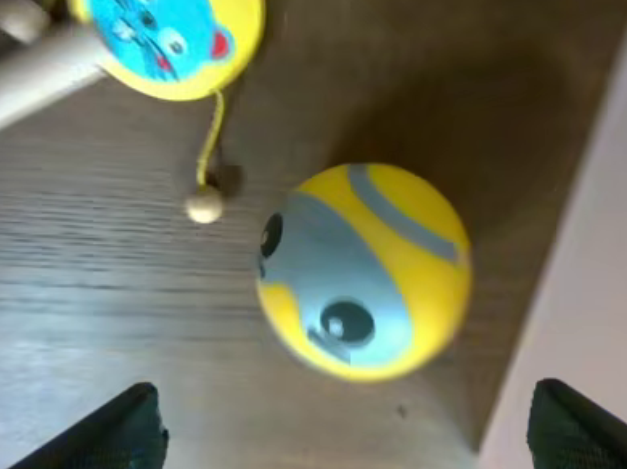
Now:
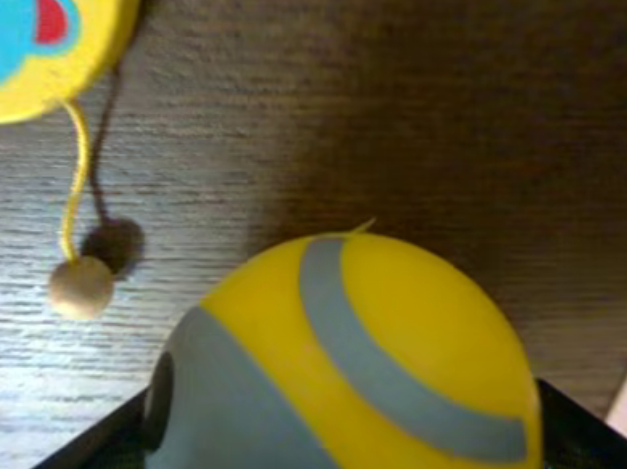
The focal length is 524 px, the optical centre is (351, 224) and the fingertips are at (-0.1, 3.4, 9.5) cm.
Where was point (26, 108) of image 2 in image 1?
[197, 93]
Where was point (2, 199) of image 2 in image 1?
[163, 151]
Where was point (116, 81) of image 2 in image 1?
[240, 87]
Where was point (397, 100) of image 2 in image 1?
[396, 105]
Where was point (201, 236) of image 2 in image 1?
[277, 177]
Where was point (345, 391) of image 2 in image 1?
[375, 219]
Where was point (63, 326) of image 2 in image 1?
[180, 236]
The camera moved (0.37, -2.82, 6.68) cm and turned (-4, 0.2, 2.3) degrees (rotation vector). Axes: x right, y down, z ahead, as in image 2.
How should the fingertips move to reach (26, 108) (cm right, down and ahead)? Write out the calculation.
Match in image 1: (197, 93)
Lens distortion: small
Without the rotation = (197, 93) rotated by (4, -0.2, -2.3) degrees = (186, 60)
Shift in x = 186 − 26 = 160 px
Pixels from centre = 186 − 351 = -165 px
Depth = (focal length × move right − pixels from centre × move ahead) ÷ shift = (524 × 0.37 − (-165) × 6.68) ÷ 160 = (193.88 − (-1102.2)) ÷ 160 = 1296.08 ÷ 160 = 8.1 cm
Right of the camera = (x − centre x) × depth ÷ focal length = (26 − 351) × 8.1 ÷ 524 = -5.0 cm
Down from the camera = (y − centre y) × depth ÷ focal length = (108 − 224) × 8.1 ÷ 524 = -1.8 cm
Offset = (right, down, depth) − fingertips = (-5.0, -1.8, 8.1) − (-0.1, 3.4, 9.5) = (-4.9, -5.2, -1.4) cm
Would the fingertips close on that exact spot? no
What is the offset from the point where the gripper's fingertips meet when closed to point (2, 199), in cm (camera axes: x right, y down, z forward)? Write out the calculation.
Match in image 1: (163, 151)
Lens distortion: small
Without the rotation = (163, 151) rotated by (4, -0.2, -2.3) degrees = (155, 121)
Shift in x = 155 − 2 = 153 px
Pixels from centre = 155 − 351 = -196 px
Depth = (focal length × move right − pixels from centre × move ahead) ÷ shift = (524 × 0.37 − (-196) × 6.68) ÷ 153 = (193.88 − (-1309.28)) ÷ 153 = 1503.16 ÷ 153 = 9.8 cm
Right of the camera = (x − centre x) × depth ÷ focal length = (2 − 351) × 9.8 ÷ 524 = -6.5 cm
Down from the camera = (y − centre y) × depth ÷ focal length = (199 − 224) × 9.8 ÷ 524 = -0.5 cm
Offset = (right, down, depth) − fingertips = (-6.5, -0.5, 9.8) − (-0.1, 3.4, 9.5) = (-6.4, -3.9, 0.3) cm
Would the fingertips close on that exact spot? no
